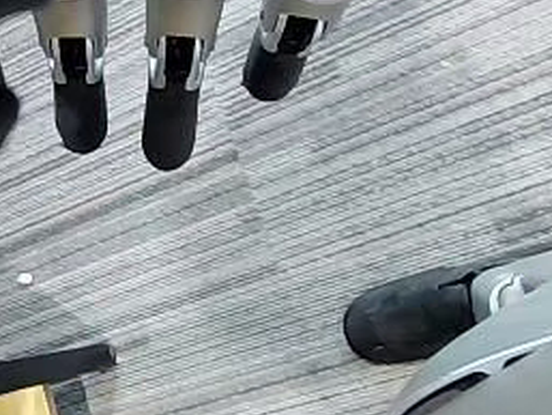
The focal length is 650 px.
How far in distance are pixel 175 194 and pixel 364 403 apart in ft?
0.79

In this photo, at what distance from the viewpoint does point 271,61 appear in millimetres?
176

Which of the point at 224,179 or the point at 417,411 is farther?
the point at 224,179

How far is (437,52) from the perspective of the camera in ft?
1.88

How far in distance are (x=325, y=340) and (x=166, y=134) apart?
0.41 m

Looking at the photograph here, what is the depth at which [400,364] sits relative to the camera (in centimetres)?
56.3

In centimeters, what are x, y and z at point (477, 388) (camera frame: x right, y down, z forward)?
(4.0, 3.7, 14.7)

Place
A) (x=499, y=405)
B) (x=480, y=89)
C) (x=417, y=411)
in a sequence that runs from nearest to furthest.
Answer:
(x=499, y=405), (x=417, y=411), (x=480, y=89)

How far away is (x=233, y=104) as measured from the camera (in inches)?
23.65

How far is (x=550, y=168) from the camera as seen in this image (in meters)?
0.55

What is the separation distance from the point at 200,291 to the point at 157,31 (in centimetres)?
46.3

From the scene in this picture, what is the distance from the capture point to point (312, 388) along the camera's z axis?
0.57 m

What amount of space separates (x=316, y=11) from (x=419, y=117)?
43.8 cm

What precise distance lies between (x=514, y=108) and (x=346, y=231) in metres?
0.16

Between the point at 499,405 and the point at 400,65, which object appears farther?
the point at 400,65

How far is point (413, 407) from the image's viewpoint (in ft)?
0.54

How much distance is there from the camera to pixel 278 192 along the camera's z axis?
587 millimetres

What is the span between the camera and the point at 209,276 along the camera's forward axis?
1.946 feet

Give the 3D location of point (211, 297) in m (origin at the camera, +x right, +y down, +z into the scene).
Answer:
(-0.059, 0.082, 0.592)

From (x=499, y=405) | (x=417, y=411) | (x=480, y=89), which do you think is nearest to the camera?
(x=499, y=405)

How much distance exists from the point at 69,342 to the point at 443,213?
1.177 ft

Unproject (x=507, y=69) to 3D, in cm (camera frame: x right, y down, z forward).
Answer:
(17.8, -11.0, 56.2)
